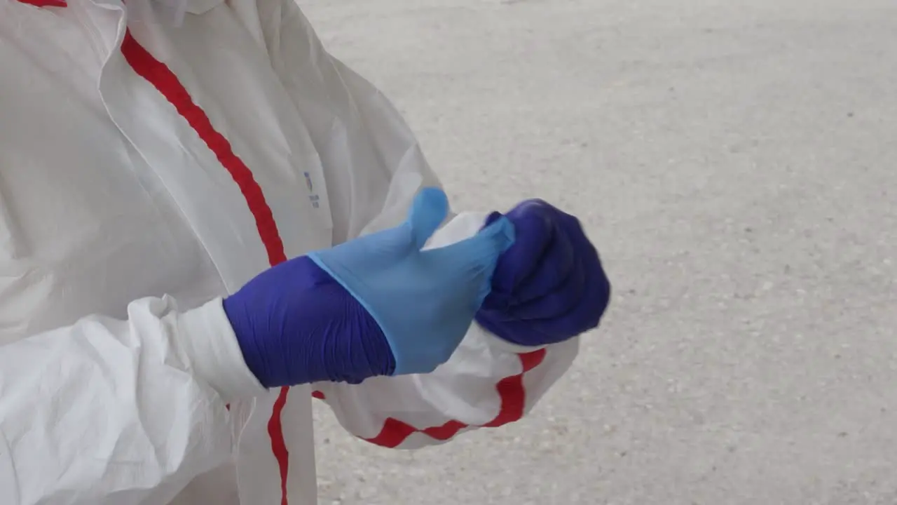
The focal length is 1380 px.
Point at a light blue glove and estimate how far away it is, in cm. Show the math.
Location: (419, 281)
Opposite edges: (359, 303), (512, 242)
Size in pixels = √((512 - 359)² + (303 - 242)²) = 165 px
Physical size ≈ 12.8 cm
Depth = focal length × physical size / size in pixels = 1380 × 12.8 / 165 = 107.1 cm
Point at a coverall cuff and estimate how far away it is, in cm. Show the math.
Location: (216, 352)
Opposite edges: (192, 310), (243, 397)
Size in pixels = √((243 - 192)² + (397 - 310)²) = 101 px
Physical size ≈ 7.5 cm
Depth = focal length × physical size / size in pixels = 1380 × 7.5 / 101 = 102.5 cm
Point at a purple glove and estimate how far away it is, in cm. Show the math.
Location: (305, 328)
Opposite edges: (224, 299), (394, 364)
Size in pixels = √((394 - 224)² + (364 - 299)²) = 182 px
Physical size ≈ 13.8 cm
Depth = focal length × physical size / size in pixels = 1380 × 13.8 / 182 = 104.6 cm
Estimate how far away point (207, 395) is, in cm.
100.4
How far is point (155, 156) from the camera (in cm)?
116.5
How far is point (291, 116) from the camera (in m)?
1.335
